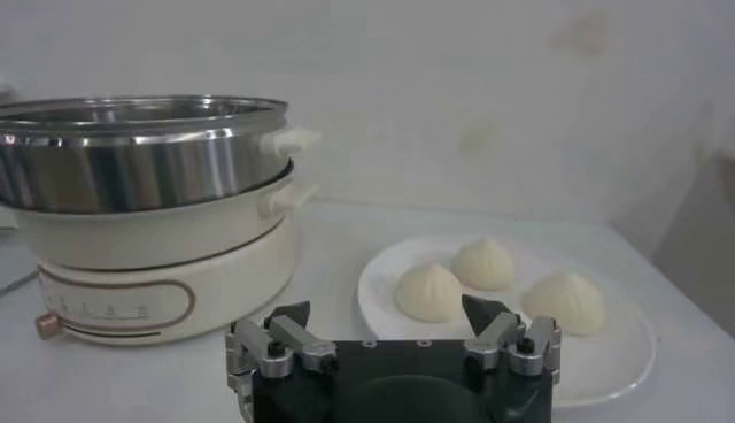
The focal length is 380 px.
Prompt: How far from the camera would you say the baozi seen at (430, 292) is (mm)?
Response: The depth of the baozi seen at (430, 292) is 426 millimeters.

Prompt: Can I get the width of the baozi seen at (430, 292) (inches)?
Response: A grasp on the baozi seen at (430, 292) requires a jaw opening of about 3.0 inches.

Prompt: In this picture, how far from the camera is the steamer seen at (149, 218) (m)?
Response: Along the camera's viewing axis, the steamer seen at (149, 218) is 0.325 meters out.

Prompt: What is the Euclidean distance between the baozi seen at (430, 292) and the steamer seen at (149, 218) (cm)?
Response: The actual distance between the baozi seen at (430, 292) and the steamer seen at (149, 218) is close to 28.9 centimeters.

